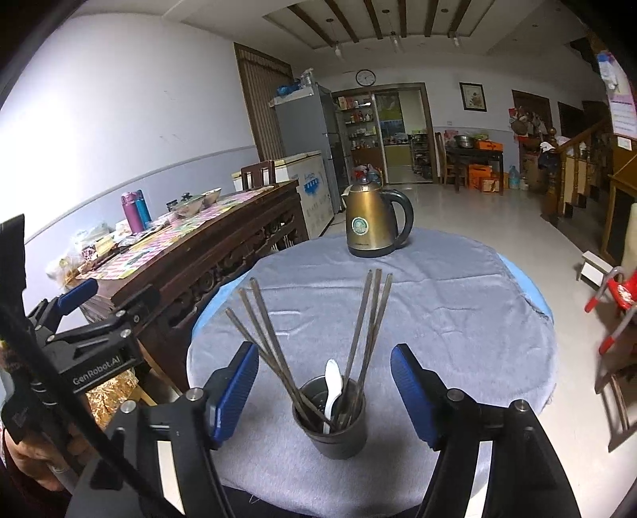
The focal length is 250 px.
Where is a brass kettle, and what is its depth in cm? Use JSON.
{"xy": [372, 223], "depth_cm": 67.1}
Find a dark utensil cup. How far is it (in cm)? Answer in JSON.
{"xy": [331, 422], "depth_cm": 26.3}
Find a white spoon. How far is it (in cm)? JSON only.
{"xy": [333, 383], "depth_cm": 26.3}
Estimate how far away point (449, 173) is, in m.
3.774
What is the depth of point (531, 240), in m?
1.750
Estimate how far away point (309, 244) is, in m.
0.893
